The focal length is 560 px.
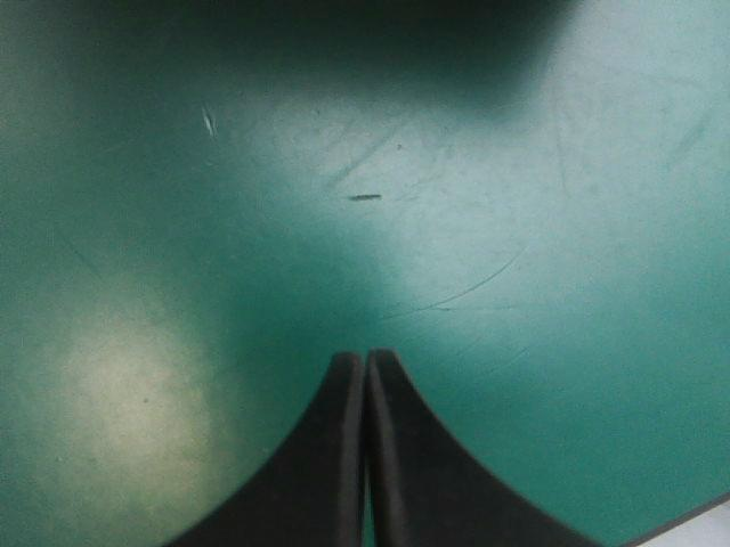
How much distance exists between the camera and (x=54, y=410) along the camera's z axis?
0.166 metres

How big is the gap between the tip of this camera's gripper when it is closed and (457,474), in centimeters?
4.9

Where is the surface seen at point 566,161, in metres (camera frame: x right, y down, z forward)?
(0.061, -0.025, 0.169)

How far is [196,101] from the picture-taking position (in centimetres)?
16.6

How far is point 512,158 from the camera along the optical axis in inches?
6.63

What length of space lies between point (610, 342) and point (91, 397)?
0.153 m

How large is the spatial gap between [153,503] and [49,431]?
0.037 meters

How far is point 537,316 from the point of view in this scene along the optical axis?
0.169 meters

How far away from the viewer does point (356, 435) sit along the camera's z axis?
85mm

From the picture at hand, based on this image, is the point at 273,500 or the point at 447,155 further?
the point at 447,155

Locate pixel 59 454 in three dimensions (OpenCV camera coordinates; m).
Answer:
(-0.087, 0.061, 0.166)

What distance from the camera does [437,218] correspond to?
168 millimetres

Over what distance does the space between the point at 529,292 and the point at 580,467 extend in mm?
54

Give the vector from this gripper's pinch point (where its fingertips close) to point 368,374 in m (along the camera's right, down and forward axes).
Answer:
(0.000, -0.008, -0.017)

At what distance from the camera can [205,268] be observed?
0.166m

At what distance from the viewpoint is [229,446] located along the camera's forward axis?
16.7cm

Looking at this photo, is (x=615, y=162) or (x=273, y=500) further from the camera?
(x=615, y=162)

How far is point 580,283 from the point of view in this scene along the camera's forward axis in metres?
0.169

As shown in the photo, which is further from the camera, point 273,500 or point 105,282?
point 105,282

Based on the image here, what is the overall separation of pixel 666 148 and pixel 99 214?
168mm

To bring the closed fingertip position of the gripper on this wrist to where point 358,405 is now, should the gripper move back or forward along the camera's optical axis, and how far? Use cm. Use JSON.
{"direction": "back", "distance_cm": 2.7}

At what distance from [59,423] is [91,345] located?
2.4cm

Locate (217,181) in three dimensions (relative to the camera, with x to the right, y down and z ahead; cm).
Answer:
(-4.2, -1.9, 16.6)

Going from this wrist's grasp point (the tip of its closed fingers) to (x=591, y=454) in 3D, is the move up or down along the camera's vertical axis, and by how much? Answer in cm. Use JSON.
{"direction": "down", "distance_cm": 3.1}

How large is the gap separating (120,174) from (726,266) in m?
0.181
